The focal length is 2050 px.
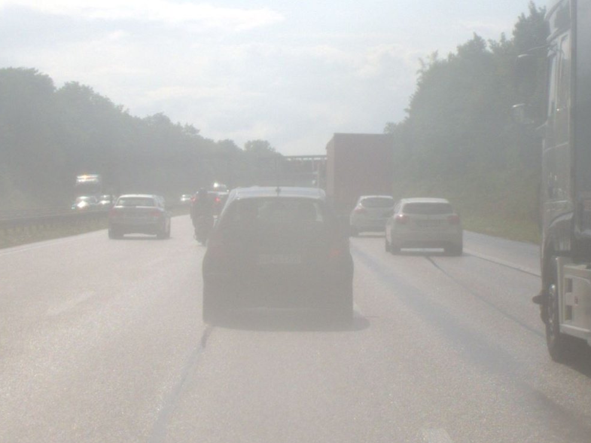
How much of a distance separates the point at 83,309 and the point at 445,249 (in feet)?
80.7

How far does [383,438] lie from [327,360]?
5819 mm

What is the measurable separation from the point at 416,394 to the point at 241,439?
316cm

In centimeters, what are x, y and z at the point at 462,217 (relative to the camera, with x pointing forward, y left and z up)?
(5020, -408, 10)

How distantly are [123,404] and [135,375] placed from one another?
244 centimetres

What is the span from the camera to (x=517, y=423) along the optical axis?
13.9 meters

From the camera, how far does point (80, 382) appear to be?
16.4 metres

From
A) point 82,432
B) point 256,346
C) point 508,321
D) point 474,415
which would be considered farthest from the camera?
point 508,321

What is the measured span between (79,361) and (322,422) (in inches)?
201

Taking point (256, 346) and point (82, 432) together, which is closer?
point (82, 432)

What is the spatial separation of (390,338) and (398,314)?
460cm

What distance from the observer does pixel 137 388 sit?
52.1 feet

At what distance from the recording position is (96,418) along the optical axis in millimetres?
13869

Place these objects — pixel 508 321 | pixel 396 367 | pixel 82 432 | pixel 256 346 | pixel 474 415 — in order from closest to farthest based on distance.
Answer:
pixel 82 432 < pixel 474 415 < pixel 396 367 < pixel 256 346 < pixel 508 321

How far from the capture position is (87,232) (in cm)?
7172

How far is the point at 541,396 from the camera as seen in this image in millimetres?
15849

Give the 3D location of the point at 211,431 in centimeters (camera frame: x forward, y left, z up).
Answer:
(1298, 53, -132)

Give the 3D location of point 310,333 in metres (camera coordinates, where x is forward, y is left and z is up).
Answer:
(22.19, -0.16, -1.20)

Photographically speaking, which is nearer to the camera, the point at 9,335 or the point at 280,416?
the point at 280,416

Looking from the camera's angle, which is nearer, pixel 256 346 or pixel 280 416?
pixel 280 416

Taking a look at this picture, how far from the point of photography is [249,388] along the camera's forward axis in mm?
15980

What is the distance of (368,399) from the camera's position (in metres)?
15.2

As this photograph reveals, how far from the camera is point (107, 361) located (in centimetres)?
1847
